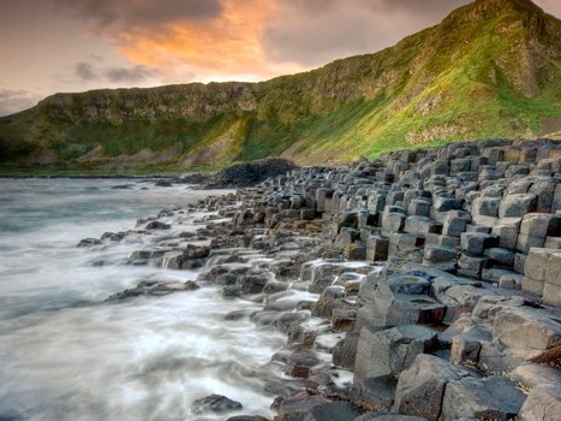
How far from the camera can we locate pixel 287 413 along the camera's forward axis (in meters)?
5.96

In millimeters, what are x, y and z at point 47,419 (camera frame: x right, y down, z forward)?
(-3981, 3581, 7417)

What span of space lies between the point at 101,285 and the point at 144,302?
3162 mm

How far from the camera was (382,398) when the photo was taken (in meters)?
5.59

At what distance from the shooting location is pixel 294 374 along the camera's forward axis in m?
7.64

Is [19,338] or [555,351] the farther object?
[19,338]

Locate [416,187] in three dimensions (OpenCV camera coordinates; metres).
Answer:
(5.97, -1.02, 17.84)

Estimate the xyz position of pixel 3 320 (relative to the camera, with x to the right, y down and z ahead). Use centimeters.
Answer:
(-774, 308, 1218)

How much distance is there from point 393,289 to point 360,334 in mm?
1515

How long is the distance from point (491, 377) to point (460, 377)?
0.45 meters

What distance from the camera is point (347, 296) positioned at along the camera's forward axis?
10.1 metres

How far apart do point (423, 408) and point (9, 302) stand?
1358 centimetres

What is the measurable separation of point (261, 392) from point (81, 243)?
17.4m

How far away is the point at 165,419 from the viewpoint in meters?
7.12

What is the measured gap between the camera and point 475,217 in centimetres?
1176

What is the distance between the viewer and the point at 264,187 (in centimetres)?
3965

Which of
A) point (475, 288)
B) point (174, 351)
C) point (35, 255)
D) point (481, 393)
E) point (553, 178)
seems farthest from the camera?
point (35, 255)

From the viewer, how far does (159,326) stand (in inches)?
427

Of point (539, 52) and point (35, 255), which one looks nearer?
point (35, 255)

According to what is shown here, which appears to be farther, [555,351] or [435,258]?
[435,258]

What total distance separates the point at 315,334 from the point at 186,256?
27.8 feet

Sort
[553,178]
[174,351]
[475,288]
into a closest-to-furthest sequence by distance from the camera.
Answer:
[475,288]
[174,351]
[553,178]

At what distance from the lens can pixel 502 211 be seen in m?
11.2
